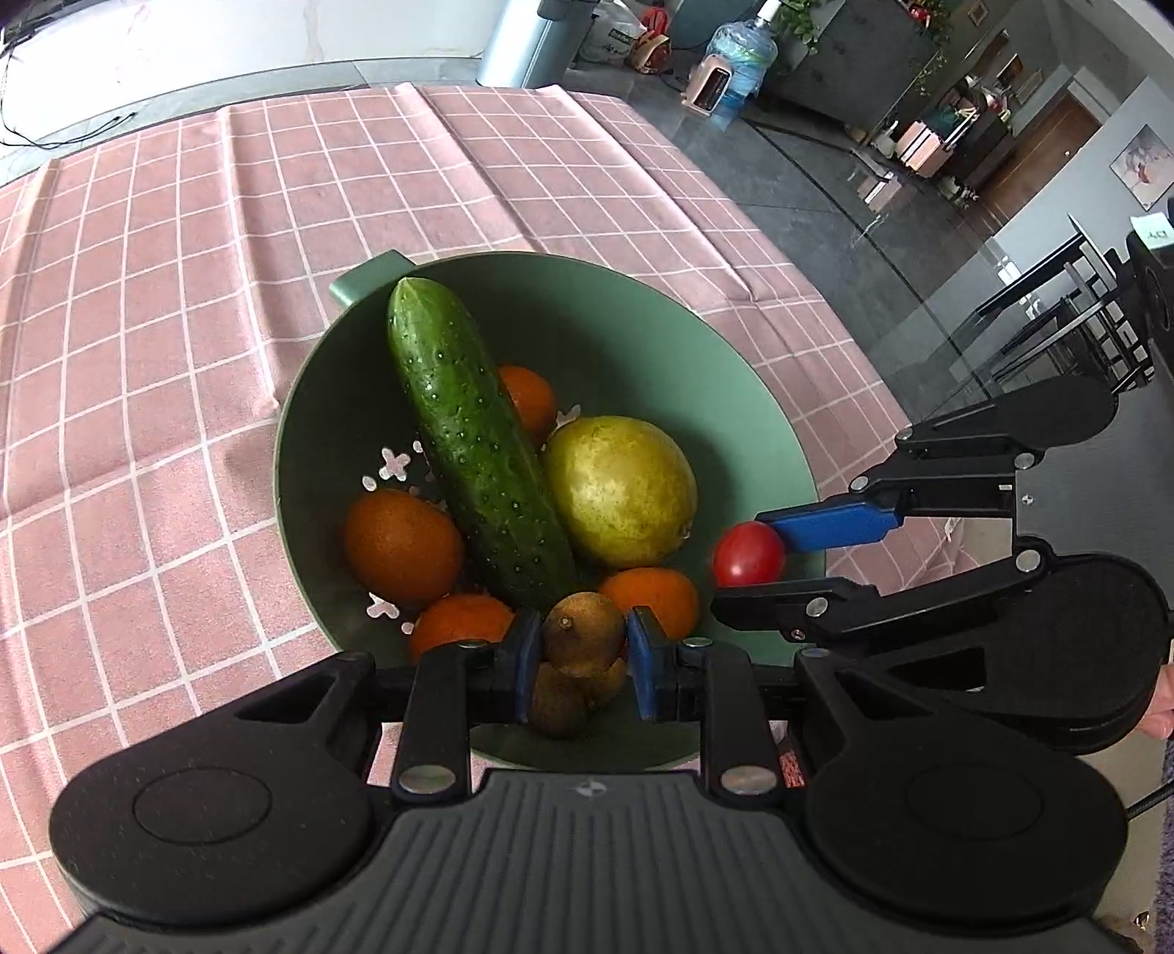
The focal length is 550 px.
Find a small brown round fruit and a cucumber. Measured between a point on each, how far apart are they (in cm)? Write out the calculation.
Small brown round fruit: pixel (585, 624), depth: about 14.9 cm
Cucumber: pixel (483, 459), depth: about 18.6 cm
Difference in the image plane: about 5.9 cm
Depth difference = 18.6 - 14.9 = 3.7 cm
Distance = sqrt(difference in the image plane^2 + depth difference^2) = sqrt(5.9^2 + 3.7^2) = 7.0 cm
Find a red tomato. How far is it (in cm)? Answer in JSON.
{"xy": [752, 555], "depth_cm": 18.2}
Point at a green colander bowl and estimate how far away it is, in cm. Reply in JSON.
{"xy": [613, 346], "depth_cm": 25.1}
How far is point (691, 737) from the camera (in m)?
0.156
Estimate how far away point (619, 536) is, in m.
0.208
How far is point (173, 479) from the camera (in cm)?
19.1
